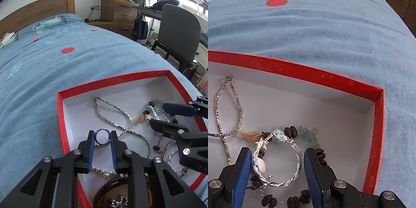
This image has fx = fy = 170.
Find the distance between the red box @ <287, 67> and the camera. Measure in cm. 13.5 cm.
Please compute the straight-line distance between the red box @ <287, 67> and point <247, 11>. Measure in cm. 20.8 cm.
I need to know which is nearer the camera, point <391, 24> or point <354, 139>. Point <354, 139>.
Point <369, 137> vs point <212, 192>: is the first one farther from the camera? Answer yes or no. Yes.
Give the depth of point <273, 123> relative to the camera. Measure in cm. 14.0 cm.
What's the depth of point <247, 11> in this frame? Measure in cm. 25.7 cm.
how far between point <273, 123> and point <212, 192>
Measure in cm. 8.6 cm.
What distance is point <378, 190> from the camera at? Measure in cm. 11.8 cm.
